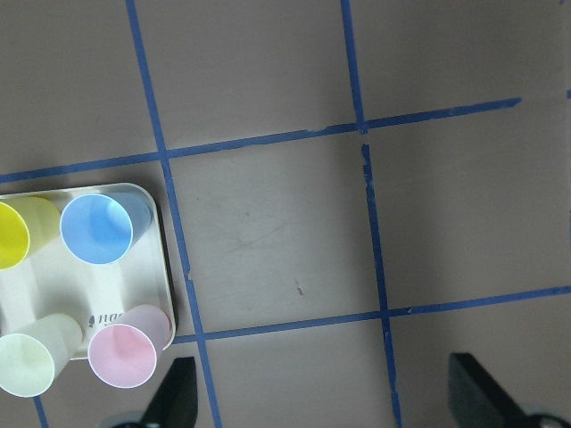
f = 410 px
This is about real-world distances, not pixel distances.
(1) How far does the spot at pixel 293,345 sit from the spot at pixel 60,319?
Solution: 294 millimeters
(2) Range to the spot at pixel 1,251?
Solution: 434 millimeters
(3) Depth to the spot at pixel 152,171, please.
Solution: 503 millimeters
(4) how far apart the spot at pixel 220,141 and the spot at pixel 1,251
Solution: 262 millimeters
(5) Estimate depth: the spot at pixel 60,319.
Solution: 514 millimeters
